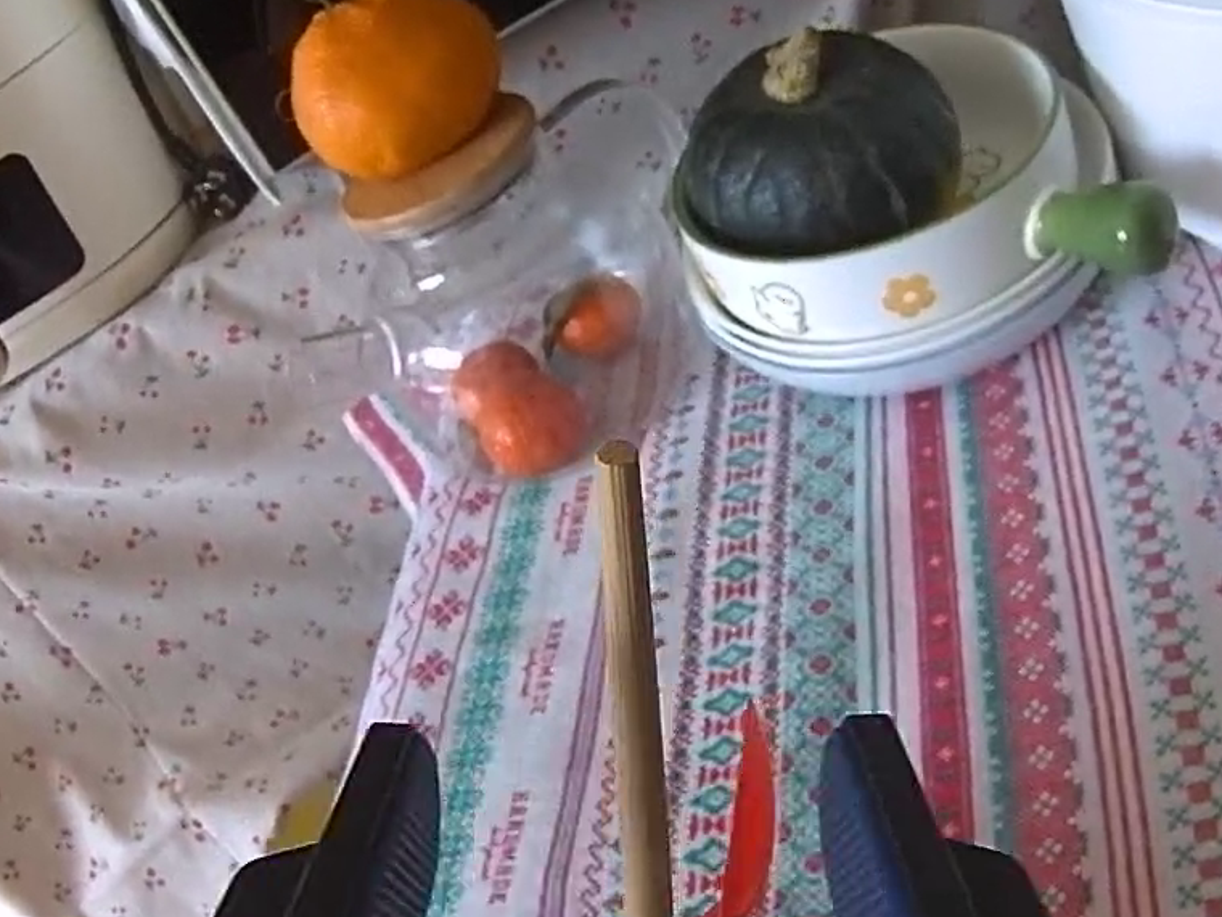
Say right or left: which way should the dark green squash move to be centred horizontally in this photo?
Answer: Left.
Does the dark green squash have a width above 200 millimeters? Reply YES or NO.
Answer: NO.
